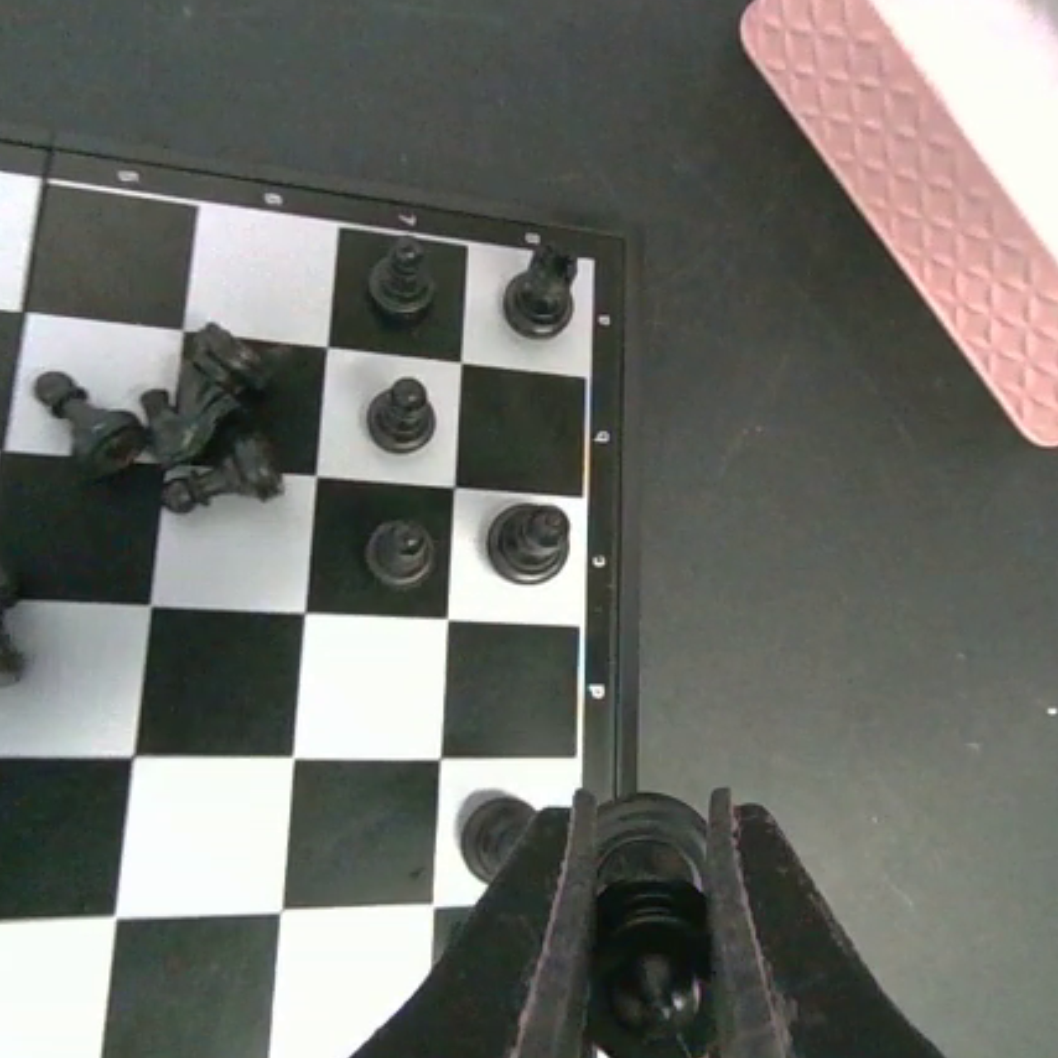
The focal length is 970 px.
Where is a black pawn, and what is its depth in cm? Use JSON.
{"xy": [402, 422], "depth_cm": 21.9}
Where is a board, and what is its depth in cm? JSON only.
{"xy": [159, 873], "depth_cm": 19.7}
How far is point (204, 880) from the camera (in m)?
0.20
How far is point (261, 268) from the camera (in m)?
0.23
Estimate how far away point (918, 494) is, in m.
0.29
